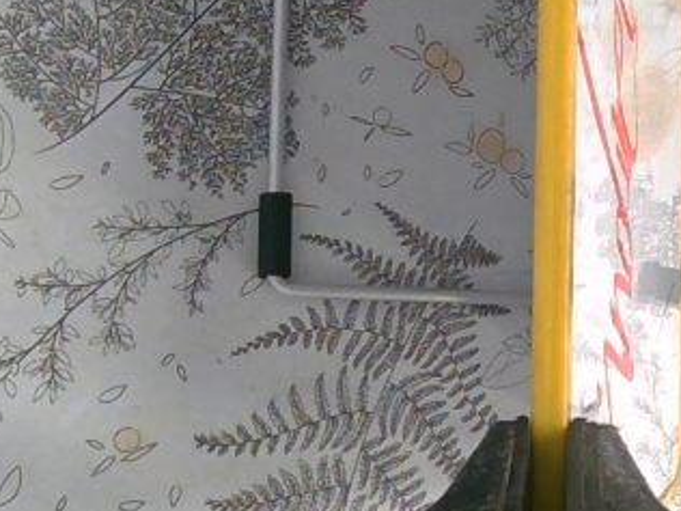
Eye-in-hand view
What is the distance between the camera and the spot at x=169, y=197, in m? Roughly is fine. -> Maybe 0.30 meters.
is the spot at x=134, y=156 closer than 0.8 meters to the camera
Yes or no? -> yes
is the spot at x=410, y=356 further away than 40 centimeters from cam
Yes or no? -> no
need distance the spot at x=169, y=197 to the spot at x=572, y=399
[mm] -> Roughly 189 millimeters in a straight line.
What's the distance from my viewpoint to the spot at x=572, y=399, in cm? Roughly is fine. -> Roughly 14 centimeters from the viewpoint.
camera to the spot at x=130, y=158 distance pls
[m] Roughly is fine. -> Its depth is about 0.30 meters.
